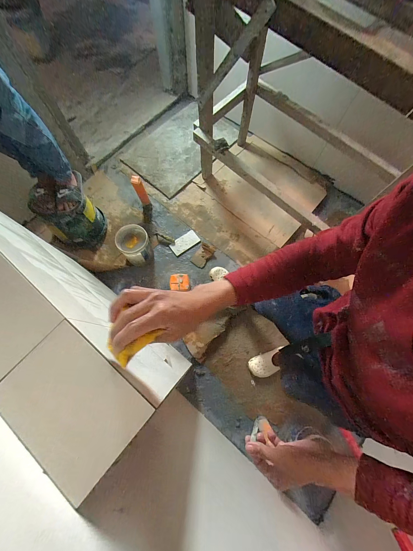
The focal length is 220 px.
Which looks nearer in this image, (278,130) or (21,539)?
(21,539)

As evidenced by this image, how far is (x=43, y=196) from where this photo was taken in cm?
110.2

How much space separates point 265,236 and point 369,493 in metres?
1.33

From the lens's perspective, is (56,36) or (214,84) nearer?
(214,84)

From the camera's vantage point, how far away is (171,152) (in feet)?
5.57

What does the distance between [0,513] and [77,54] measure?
2.08 metres

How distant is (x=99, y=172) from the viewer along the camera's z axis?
1.64 meters

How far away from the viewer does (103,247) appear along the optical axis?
1436mm

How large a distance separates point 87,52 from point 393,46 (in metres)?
1.68

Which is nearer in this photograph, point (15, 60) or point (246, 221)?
point (15, 60)

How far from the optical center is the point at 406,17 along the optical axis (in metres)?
0.48

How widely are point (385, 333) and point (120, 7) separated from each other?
2.12 m

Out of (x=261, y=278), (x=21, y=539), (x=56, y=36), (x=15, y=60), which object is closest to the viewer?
(x=21, y=539)

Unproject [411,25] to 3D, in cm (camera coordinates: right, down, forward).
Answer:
(45.9, -56.1, 49.6)

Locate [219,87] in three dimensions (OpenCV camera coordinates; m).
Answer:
(0.067, -0.947, 1.113)

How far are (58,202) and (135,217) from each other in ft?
1.66

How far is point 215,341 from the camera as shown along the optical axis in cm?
130.1

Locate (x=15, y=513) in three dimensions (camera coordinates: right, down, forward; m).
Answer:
(-0.202, 0.252, 0.234)

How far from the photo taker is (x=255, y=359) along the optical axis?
1253 millimetres

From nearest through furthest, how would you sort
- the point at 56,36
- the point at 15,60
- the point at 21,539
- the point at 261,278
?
1. the point at 21,539
2. the point at 261,278
3. the point at 15,60
4. the point at 56,36

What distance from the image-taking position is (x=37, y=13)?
1268mm

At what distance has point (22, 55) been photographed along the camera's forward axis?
3.214 feet

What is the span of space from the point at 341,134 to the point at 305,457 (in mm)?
1397
